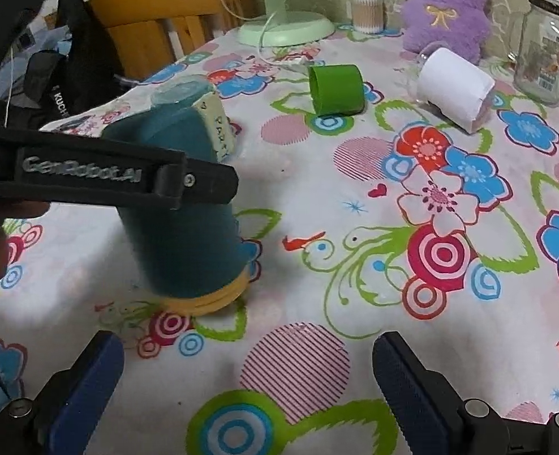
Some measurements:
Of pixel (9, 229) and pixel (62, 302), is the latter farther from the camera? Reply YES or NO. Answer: NO
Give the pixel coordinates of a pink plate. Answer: can't see any pink plate
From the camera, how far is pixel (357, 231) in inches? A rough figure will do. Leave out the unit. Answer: 10
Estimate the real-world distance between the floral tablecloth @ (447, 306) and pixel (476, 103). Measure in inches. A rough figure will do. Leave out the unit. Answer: 8
